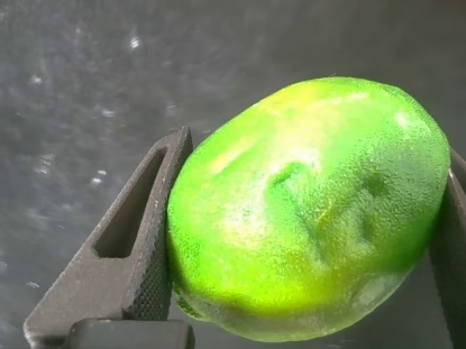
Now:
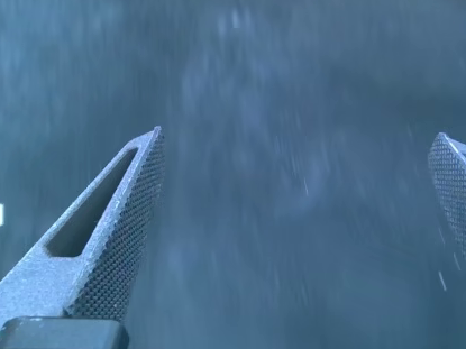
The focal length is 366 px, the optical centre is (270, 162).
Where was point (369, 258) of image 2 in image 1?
out of view
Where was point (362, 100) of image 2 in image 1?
out of view
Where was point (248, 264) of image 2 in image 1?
out of view
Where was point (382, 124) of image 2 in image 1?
out of view
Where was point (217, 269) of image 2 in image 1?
out of view
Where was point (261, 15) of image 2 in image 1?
out of view
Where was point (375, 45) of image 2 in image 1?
out of view
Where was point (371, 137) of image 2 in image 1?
out of view
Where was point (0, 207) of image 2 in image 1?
out of view
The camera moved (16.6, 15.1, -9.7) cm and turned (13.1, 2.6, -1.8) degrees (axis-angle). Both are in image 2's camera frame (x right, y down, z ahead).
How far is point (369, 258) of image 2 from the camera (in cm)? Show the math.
Match in image 1: out of view, so can't triangulate
Estimated depth ≈ 29.1 cm
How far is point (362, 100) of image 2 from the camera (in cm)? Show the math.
Match in image 1: out of view, so can't triangulate
Estimated depth ≈ 29.2 cm
